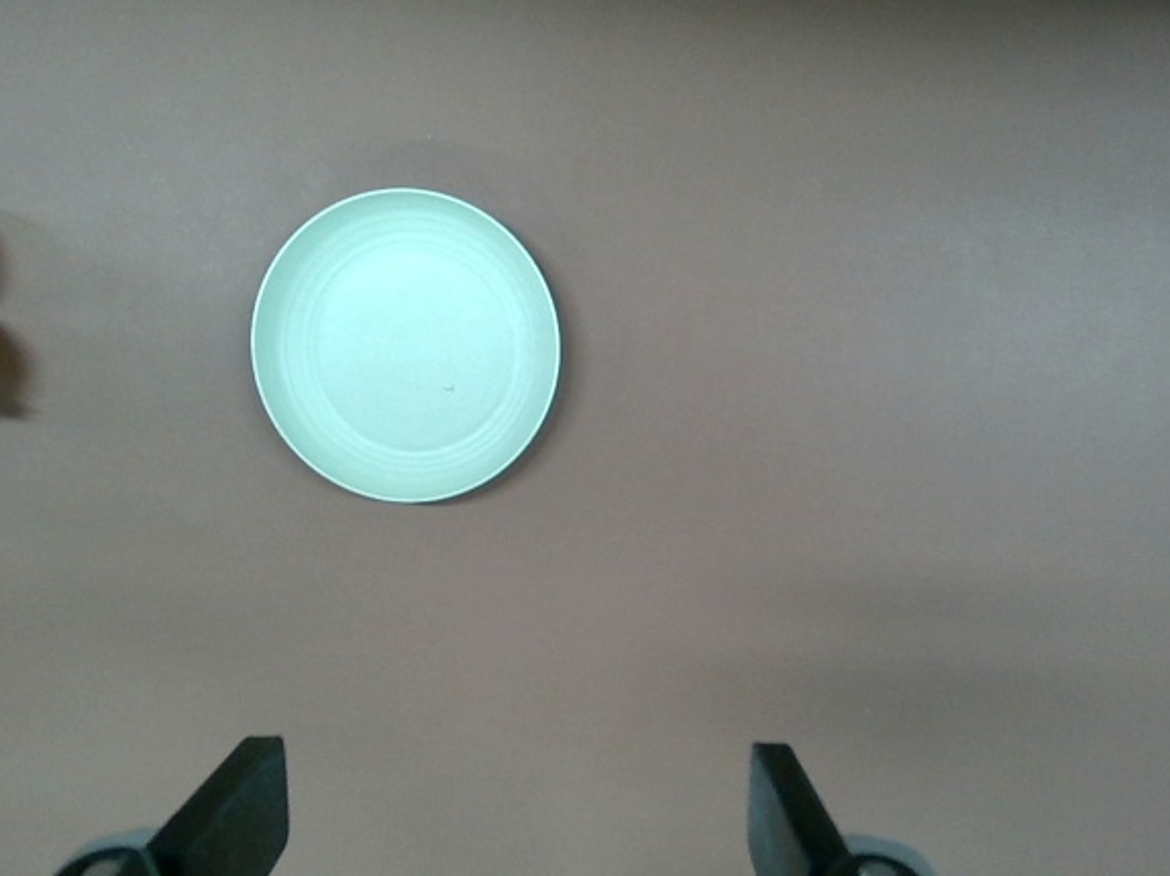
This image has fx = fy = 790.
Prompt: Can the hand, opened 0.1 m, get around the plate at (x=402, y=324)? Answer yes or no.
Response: no

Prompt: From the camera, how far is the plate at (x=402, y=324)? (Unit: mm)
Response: Depth: 591 mm.

